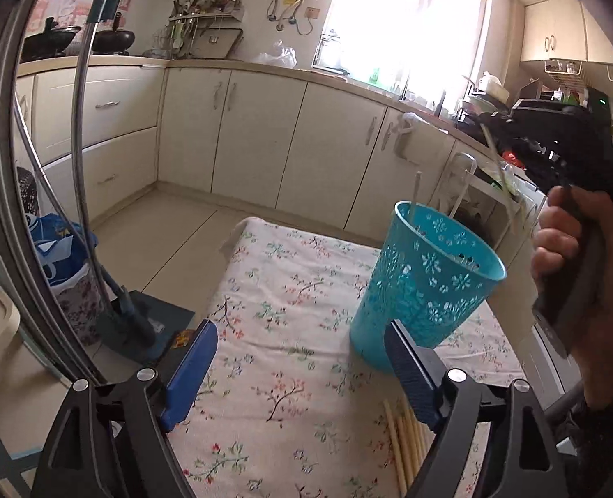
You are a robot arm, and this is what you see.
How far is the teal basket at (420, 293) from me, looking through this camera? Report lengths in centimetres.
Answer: The range from the camera to the teal basket at (420, 293) is 19.6 centimetres.
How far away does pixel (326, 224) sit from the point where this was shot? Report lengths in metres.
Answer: The range from the camera to pixel (326, 224) is 1.331 metres.
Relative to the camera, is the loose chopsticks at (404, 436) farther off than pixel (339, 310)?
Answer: No
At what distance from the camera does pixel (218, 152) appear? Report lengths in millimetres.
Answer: The estimated depth of pixel (218, 152) from the camera is 1174 millimetres.
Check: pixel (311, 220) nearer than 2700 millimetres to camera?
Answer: Yes
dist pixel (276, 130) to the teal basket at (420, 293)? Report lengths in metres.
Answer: The actual distance between pixel (276, 130) and the teal basket at (420, 293) is close to 1.102 metres.
